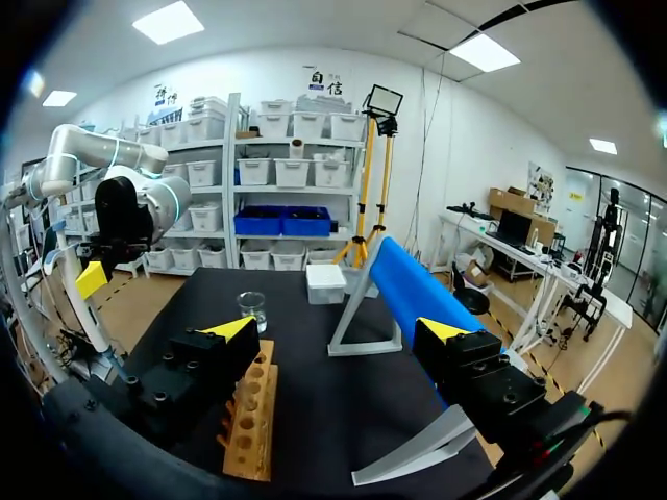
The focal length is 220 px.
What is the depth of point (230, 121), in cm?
148.8
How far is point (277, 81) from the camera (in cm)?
185.2
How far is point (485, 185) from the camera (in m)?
2.633
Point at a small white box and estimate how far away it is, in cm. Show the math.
Location: (325, 278)
Opposite edges: (307, 284), (345, 284)
Apparent size = 345 − 307 = 38 px
Physical size ≈ 10.2 cm
Distance from the camera = focal length × physical size ÷ apparent size = 220 × 10.2 ÷ 38 = 59.1 cm
